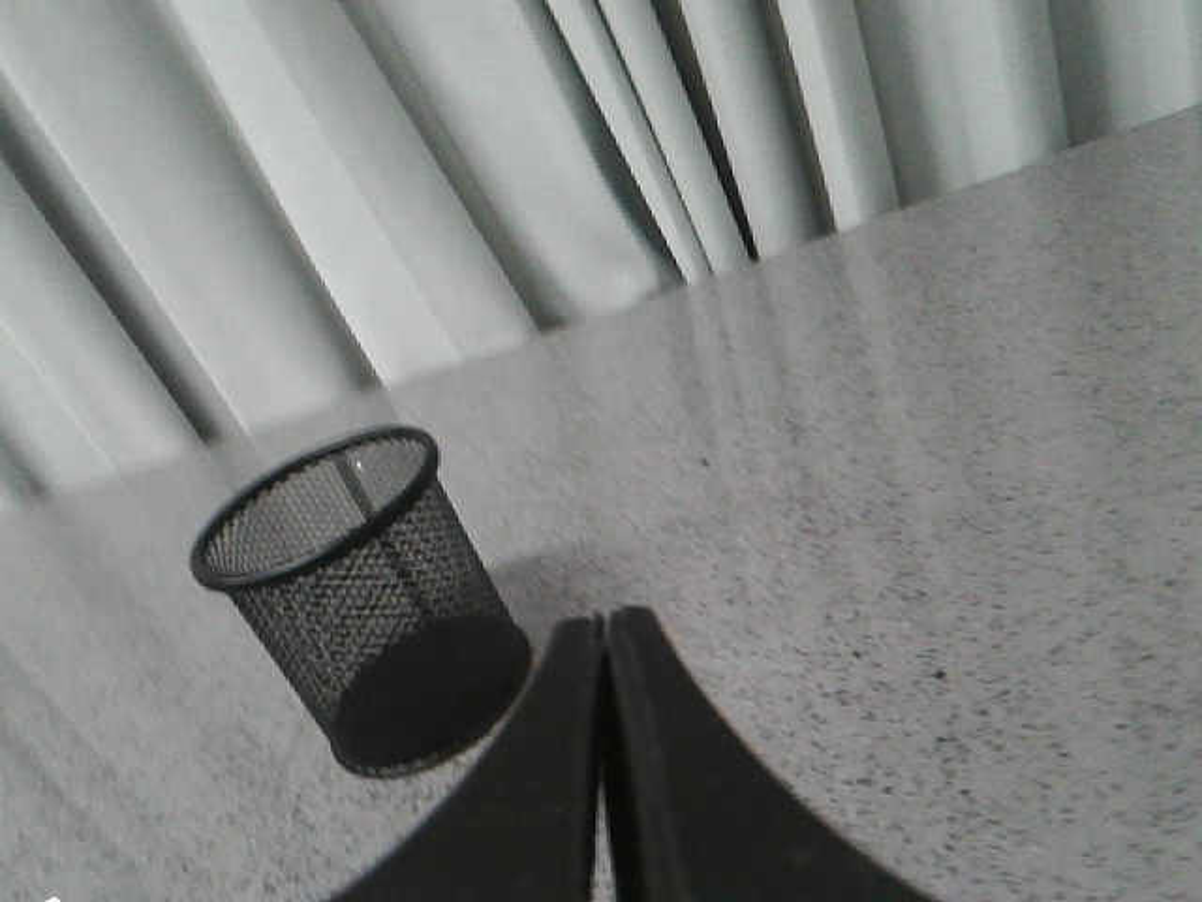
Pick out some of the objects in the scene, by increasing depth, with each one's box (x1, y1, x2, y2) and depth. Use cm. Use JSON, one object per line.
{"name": "black mesh pen holder", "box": [192, 427, 530, 776], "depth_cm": 29.0}
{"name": "white curtain", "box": [0, 0, 1202, 509], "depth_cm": 66.1}

